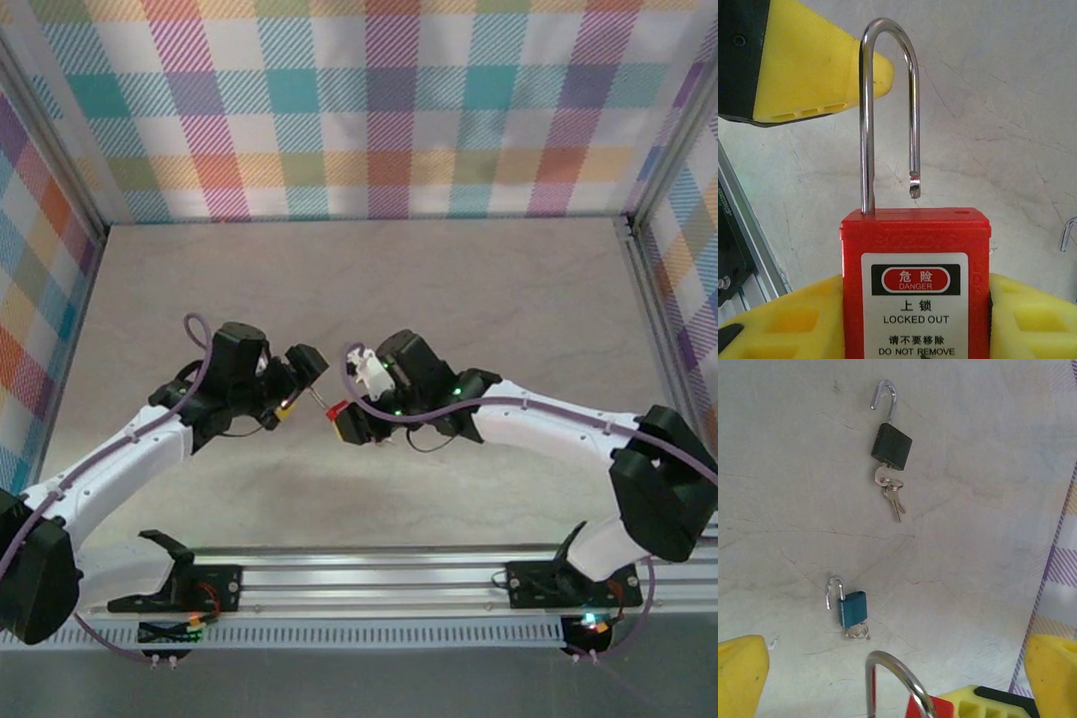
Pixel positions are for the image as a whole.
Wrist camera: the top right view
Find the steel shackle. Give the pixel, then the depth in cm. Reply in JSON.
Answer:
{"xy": [866, 112], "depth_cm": 8.9}

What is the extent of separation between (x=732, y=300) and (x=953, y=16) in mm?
358

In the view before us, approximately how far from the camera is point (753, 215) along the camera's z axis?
0.332 metres

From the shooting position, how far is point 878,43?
0.288 metres

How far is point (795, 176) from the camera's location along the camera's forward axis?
1.016ft

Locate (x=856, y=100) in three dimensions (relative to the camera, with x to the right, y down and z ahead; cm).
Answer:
(-1.8, -3.5, 13.3)

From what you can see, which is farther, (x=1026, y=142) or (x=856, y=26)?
(x=856, y=26)

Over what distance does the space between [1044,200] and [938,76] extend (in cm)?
13.1

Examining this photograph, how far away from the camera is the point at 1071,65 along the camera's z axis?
19.3cm

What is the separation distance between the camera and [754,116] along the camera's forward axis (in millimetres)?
127

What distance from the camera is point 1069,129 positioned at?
186 millimetres

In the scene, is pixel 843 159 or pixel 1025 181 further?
pixel 843 159

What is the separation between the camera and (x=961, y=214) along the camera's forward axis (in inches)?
3.24

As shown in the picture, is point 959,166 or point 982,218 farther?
point 959,166

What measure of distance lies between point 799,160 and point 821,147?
0.031m

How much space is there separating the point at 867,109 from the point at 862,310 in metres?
0.056

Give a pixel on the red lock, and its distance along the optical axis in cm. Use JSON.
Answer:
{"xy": [915, 255], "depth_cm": 7.4}

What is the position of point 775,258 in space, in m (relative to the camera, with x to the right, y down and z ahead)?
(-0.123, 0.079, 0.300)

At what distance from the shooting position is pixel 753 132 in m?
0.365
